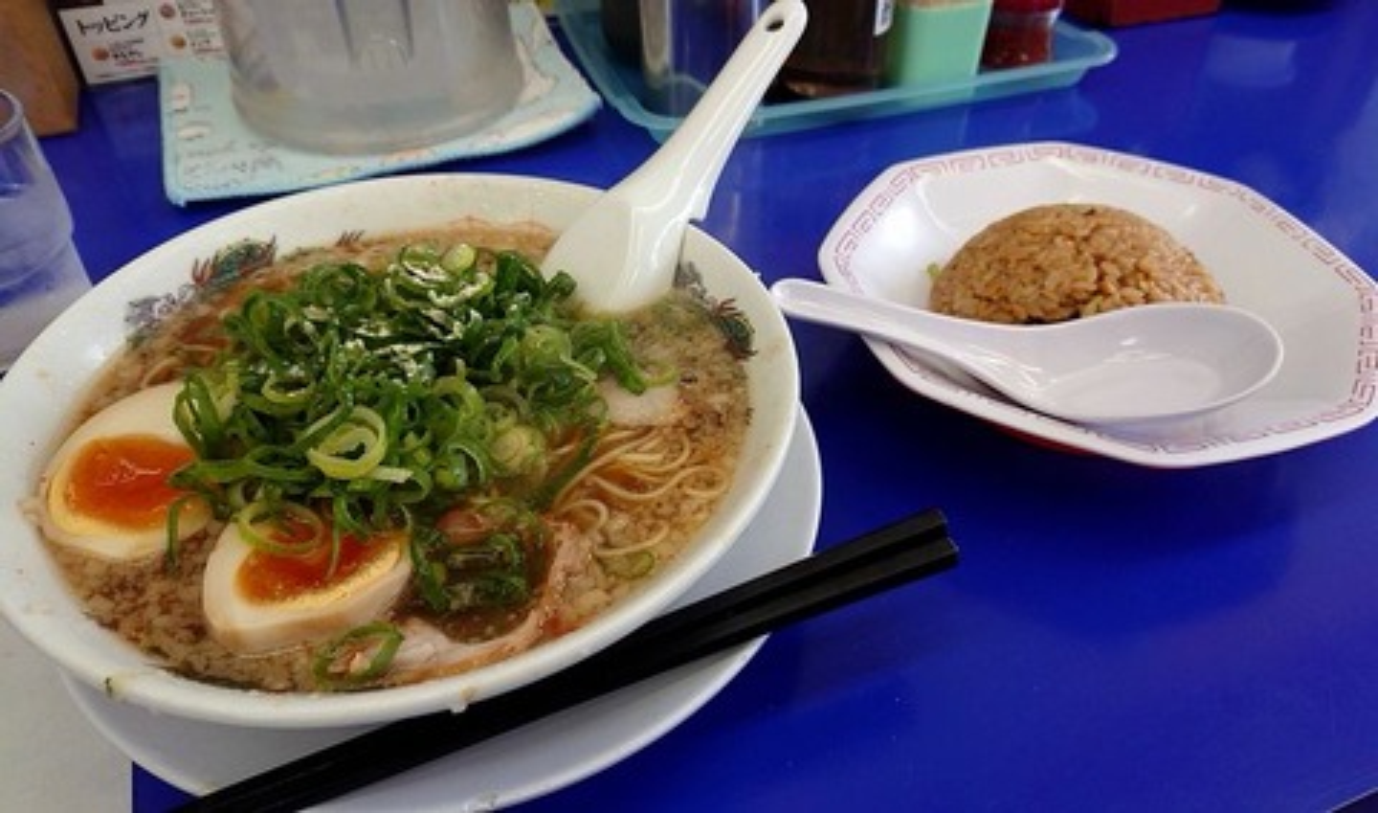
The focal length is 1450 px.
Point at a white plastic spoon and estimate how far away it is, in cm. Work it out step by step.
Location: (1075, 354)
Edges: (782, 308), (1276, 372)
Size in the image = sqrt((1276 - 782)^2 + (372 - 308)^2) = 498 px
Real size ≈ 14.5 cm
Distance = focal length * real size / size in the image = 1450 * 14.5 / 498 = 42.2 cm
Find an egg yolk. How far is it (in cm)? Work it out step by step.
Location: (305, 570)
Edges: (239, 584), (391, 550)
Size in the image = sqrt((391 - 239)^2 + (584 - 550)^2) = 156 px
Real size ≈ 3.6 cm
Distance = focal length * real size / size in the image = 1450 * 3.6 / 156 = 33.5 cm
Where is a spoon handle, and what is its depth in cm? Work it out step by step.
Location: (868, 317)
Edges: (770, 288), (966, 343)
Size in the image = sqrt((966 - 770)^2 + (343 - 288)^2) = 204 px
Real size ≈ 5.8 cm
Distance = focal length * real size / size in the image = 1450 * 5.8 / 204 = 41.2 cm
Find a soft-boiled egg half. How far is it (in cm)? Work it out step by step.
Location: (300, 590)
Edges: (202, 604), (409, 573)
Size in the image = sqrt((409 - 202)^2 + (604 - 573)^2) = 209 px
Real size ≈ 4.7 cm
Distance = focal length * real size / size in the image = 1450 * 4.7 / 209 = 32.6 cm
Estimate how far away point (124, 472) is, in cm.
36.0
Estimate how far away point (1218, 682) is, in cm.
36.1
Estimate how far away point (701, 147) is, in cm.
44.2
